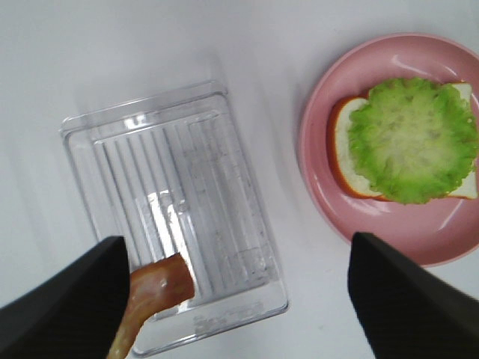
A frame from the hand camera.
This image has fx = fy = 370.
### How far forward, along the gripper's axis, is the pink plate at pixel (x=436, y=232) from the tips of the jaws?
roughly 8.0in

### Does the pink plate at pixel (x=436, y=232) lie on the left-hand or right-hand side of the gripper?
right

